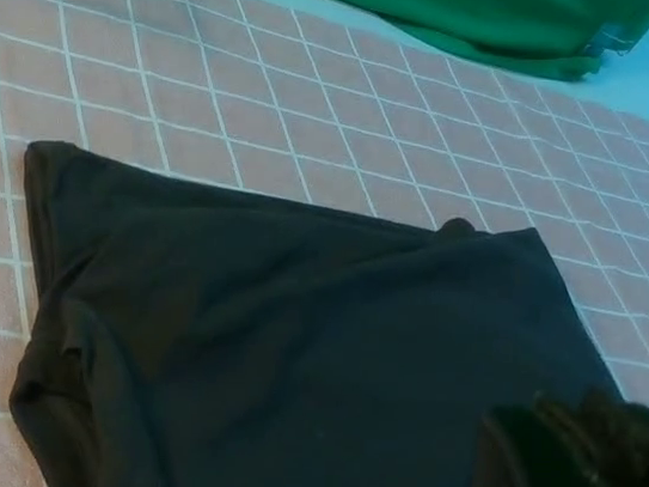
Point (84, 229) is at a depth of 0.480 meters.
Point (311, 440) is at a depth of 0.458 meters.
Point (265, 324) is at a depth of 0.478 meters.
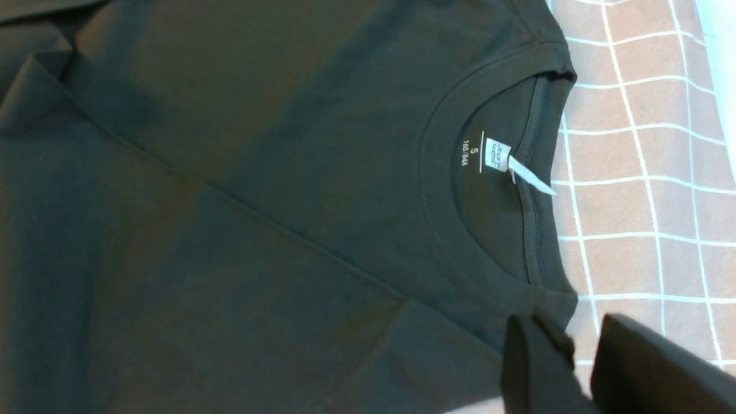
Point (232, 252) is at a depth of 0.271 meters.
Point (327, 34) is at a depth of 0.308 meters.
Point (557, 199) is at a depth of 0.296 meters.
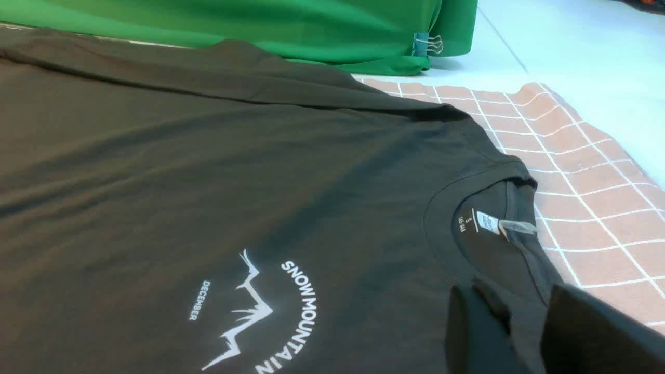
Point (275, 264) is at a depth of 0.327 meters.
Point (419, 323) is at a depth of 0.244 meters.
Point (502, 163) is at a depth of 0.361 meters.
